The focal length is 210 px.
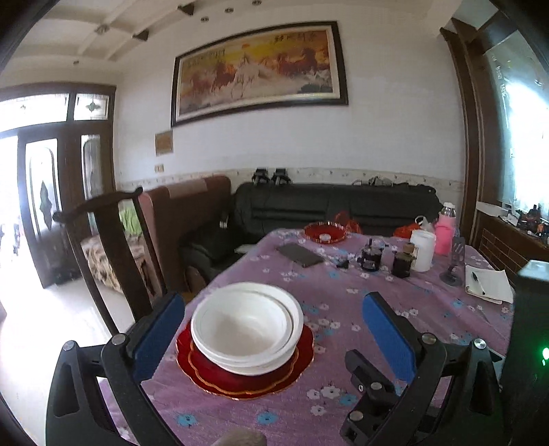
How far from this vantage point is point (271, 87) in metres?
1.651

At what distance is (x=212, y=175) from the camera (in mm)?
2107

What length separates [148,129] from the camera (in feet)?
7.113

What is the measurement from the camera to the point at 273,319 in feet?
0.966

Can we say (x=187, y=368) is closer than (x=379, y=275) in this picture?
Yes

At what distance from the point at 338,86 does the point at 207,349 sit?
201.8 cm

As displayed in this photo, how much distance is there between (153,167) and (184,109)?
85.9 cm

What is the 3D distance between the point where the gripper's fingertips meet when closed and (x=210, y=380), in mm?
206

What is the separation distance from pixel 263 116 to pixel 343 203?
43.15 inches

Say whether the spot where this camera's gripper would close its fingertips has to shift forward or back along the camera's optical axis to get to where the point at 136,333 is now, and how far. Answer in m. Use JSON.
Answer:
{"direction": "back", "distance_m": 0.066}

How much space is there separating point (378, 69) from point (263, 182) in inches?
61.79

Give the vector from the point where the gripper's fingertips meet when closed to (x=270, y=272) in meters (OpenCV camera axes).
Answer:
(-0.008, 0.074, 0.428)

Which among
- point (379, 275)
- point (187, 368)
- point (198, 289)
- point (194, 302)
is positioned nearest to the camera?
point (187, 368)

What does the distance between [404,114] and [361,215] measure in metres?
1.047

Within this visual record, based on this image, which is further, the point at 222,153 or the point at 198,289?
the point at 222,153

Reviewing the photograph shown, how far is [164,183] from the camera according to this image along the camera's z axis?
7.641ft

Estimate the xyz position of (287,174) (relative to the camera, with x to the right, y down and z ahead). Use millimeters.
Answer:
(118, -514, 1862)

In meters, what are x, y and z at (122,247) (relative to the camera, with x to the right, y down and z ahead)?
(-0.577, 0.060, 0.655)

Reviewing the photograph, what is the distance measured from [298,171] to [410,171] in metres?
1.040

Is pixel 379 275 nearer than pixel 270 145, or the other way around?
pixel 379 275

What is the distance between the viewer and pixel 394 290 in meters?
0.442

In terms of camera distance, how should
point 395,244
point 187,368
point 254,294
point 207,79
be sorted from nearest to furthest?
point 187,368 < point 254,294 < point 395,244 < point 207,79

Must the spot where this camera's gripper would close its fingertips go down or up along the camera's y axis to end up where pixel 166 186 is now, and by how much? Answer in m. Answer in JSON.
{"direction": "up", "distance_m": 0.346}

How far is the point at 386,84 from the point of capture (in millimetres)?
1354

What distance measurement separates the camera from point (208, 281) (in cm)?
142.3

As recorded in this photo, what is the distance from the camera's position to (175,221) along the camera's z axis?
1.376 metres

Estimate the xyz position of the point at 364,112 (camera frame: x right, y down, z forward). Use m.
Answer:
(0.796, -1.045, 1.511)
